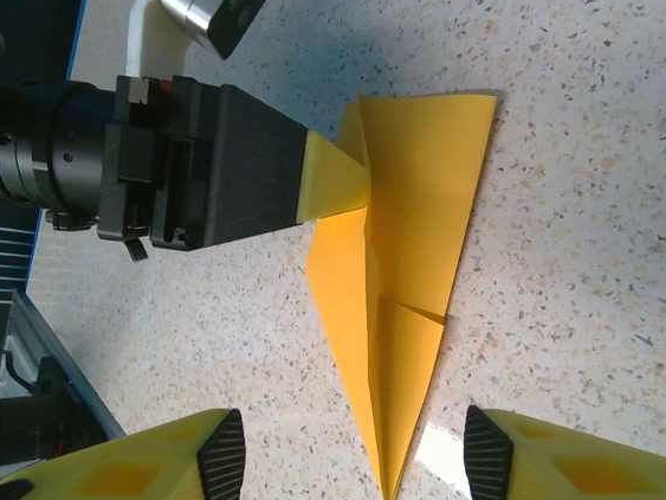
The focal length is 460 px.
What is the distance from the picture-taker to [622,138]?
0.160 meters

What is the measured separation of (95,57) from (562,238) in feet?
1.979

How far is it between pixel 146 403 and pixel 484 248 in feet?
1.029

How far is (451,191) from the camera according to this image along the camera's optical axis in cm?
20.4

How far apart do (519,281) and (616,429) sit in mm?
60

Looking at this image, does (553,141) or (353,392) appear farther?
(353,392)

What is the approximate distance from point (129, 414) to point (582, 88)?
1.330 feet

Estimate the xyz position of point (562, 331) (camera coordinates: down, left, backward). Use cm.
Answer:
(3.0, -8.4, -16.6)

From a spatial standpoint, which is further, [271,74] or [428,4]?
[271,74]

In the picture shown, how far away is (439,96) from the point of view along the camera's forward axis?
0.707ft

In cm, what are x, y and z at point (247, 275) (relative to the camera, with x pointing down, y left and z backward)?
(1.7, 5.5, -30.4)

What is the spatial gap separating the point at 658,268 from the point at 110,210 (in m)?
0.187

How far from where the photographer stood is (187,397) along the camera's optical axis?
337 mm

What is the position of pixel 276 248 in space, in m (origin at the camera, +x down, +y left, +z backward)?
(-0.001, 0.035, -0.287)

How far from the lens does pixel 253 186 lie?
17.1 centimetres

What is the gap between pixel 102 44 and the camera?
56.7cm

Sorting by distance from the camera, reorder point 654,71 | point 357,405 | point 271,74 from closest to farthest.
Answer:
1. point 654,71
2. point 357,405
3. point 271,74

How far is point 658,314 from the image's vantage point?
0.479 ft

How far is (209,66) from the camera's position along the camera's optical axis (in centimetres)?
37.4

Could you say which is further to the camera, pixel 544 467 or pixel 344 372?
pixel 344 372

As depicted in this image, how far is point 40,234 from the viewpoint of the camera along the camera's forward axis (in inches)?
25.70

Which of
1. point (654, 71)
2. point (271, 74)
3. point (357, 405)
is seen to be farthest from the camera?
point (271, 74)

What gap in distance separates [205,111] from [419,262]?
111mm
